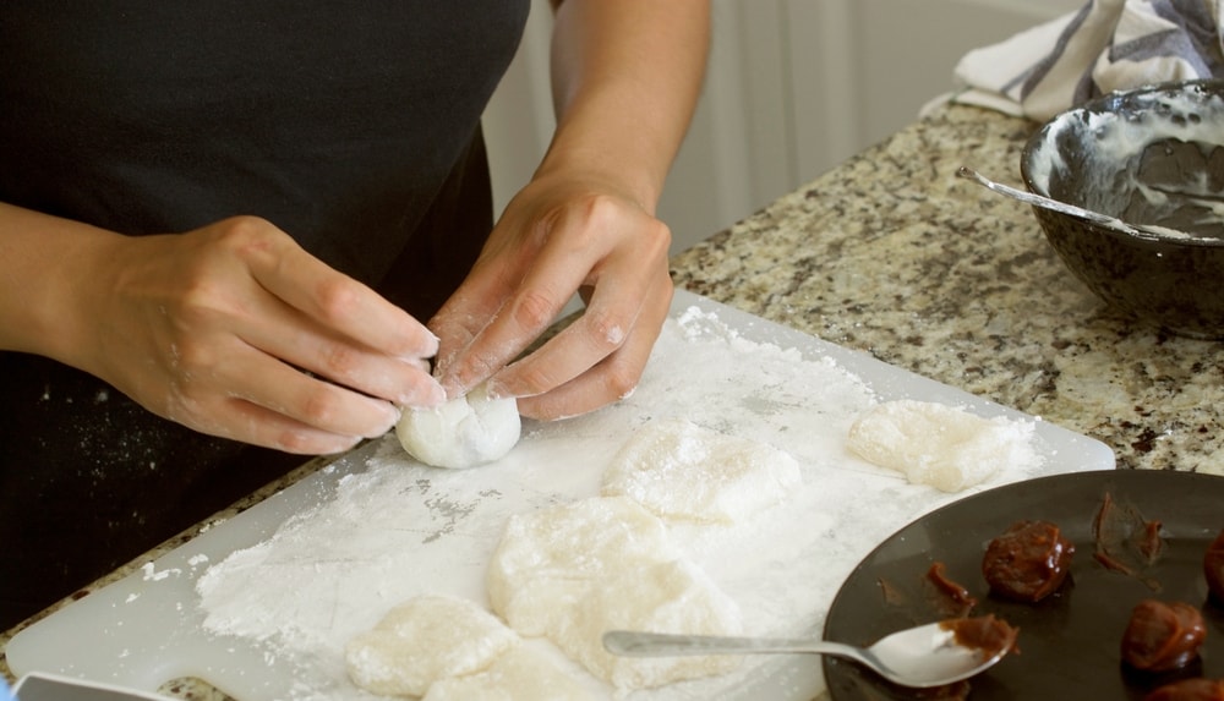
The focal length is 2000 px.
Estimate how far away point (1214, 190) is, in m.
1.031
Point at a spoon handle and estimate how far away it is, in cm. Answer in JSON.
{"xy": [716, 645], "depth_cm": 73.0}
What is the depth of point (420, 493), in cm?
92.5
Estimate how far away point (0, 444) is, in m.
1.006
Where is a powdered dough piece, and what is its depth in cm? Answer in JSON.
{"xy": [699, 474], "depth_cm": 88.2}
